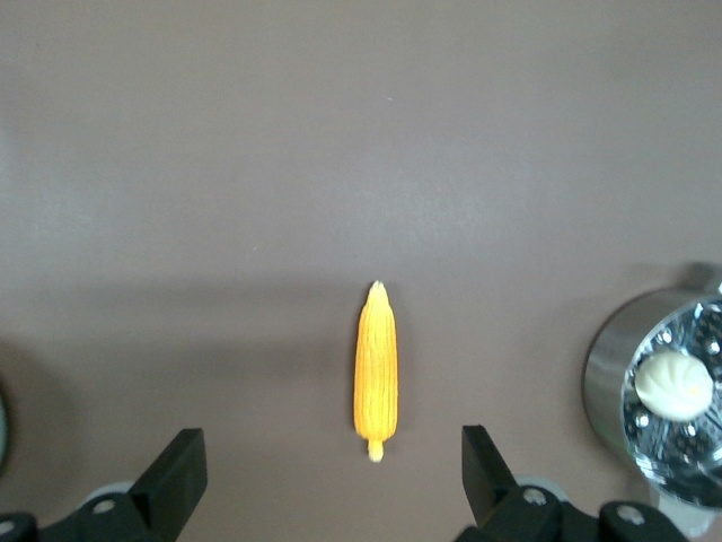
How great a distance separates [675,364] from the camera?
48.9 centimetres

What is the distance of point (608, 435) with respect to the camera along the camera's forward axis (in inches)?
19.50

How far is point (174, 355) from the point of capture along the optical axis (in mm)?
522

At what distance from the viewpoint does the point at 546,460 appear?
536 millimetres

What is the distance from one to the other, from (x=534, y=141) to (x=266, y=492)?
0.531 m

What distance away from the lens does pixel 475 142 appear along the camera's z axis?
1.656 ft

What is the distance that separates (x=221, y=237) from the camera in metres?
0.511

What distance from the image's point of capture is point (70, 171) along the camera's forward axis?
1.652 feet

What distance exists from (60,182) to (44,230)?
0.060 m

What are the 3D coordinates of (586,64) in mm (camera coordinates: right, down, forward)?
(256, -240, 499)

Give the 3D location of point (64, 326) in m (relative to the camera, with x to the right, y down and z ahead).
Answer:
(-0.357, 0.065, 0.517)

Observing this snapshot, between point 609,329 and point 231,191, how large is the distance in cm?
47.0

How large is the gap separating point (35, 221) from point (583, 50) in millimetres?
668

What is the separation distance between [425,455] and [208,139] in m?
0.458

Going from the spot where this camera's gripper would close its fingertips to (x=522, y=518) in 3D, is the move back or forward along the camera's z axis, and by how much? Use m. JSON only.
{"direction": "back", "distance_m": 0.068}

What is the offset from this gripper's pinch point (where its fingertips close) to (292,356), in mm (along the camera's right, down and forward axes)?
(-74, 40, 360)

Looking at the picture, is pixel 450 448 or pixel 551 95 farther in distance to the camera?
pixel 450 448

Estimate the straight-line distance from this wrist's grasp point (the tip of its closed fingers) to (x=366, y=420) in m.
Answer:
0.346

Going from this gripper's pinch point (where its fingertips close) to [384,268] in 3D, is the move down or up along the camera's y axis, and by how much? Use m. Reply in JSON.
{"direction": "up", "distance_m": 0.065}

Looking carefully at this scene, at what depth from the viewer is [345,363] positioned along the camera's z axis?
525 mm

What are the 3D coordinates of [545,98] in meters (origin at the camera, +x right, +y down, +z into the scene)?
(0.210, -0.201, 0.502)

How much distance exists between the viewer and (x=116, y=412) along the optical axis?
526 millimetres

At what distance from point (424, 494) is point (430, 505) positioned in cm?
1.6
